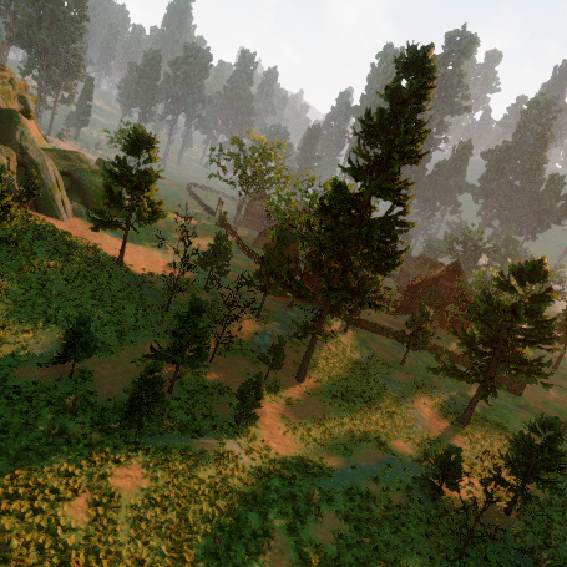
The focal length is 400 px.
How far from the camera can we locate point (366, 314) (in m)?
50.0

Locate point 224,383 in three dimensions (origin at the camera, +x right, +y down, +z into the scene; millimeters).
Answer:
(-4115, 6776, 27794)

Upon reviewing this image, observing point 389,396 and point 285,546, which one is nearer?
point 285,546

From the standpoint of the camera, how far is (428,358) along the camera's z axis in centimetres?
4387

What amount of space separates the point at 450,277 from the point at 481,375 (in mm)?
27853

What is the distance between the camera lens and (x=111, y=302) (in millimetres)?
28264

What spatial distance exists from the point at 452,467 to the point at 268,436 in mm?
10156

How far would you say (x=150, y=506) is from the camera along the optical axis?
1499 cm

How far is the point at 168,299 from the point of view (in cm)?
3195

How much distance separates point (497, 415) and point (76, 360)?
34.1m

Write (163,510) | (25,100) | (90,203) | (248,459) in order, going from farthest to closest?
(25,100), (90,203), (248,459), (163,510)

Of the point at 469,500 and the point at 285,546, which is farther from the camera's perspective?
the point at 469,500

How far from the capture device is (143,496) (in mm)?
15225

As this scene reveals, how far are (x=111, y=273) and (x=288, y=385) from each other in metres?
16.5

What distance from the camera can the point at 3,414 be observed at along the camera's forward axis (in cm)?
1586

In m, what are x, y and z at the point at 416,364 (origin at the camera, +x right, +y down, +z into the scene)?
(12.96, 7.80, 40.61)

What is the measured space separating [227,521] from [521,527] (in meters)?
16.7

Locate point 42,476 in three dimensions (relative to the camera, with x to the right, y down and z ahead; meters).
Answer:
(-8.48, 6.74, 14.01)

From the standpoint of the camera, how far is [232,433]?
23.4 meters

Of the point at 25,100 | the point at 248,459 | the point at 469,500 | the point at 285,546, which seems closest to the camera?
the point at 285,546

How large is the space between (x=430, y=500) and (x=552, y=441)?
23.3 ft

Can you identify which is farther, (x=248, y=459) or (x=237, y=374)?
(x=237, y=374)

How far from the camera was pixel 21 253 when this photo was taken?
25.9 metres
